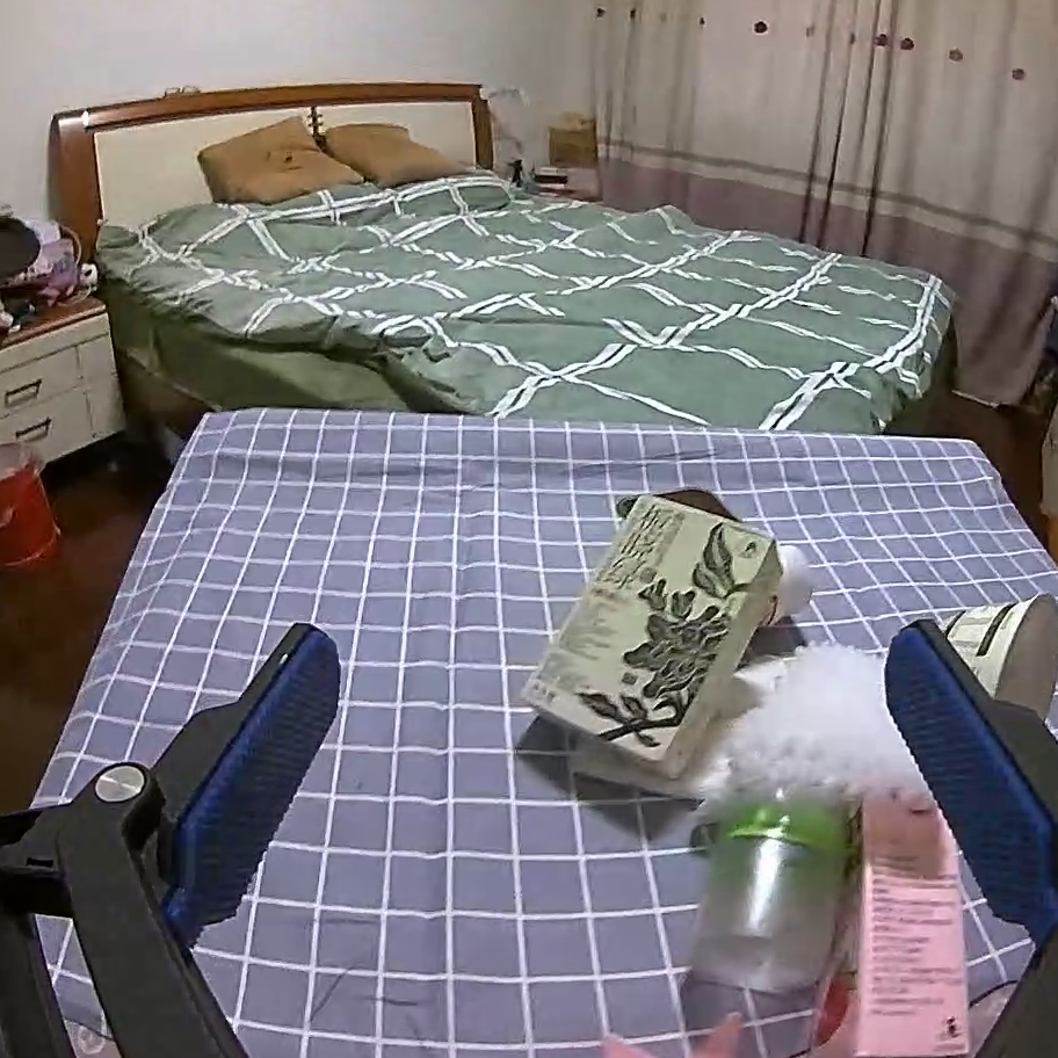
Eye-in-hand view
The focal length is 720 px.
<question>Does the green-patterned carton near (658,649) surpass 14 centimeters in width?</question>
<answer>No</answer>
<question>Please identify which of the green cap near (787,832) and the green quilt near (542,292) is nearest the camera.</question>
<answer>The green cap, I think.</answer>
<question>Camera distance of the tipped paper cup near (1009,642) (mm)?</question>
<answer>It's 266 millimeters away.</answer>
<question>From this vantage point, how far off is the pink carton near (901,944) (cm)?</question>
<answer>17.4 centimeters.</answer>
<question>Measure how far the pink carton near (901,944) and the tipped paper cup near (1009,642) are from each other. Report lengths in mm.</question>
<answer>My estimate is 144 millimeters.</answer>
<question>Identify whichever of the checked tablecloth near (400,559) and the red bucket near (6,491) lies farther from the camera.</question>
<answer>The farther one is the red bucket.</answer>
